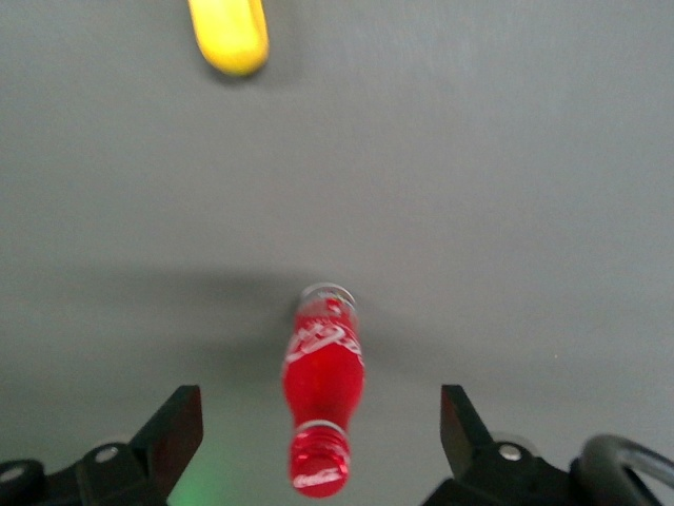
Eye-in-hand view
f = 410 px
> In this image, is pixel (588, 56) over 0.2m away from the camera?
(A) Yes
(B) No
A
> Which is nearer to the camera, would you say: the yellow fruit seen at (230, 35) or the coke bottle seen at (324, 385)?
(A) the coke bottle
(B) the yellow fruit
A
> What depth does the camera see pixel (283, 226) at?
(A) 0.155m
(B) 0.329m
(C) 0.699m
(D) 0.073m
B
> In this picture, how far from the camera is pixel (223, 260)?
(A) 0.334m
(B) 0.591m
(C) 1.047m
A
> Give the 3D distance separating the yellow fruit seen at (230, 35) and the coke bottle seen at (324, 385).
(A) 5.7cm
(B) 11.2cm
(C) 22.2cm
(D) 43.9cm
C
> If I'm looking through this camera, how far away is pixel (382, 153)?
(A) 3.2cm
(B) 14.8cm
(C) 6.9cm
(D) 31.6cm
D
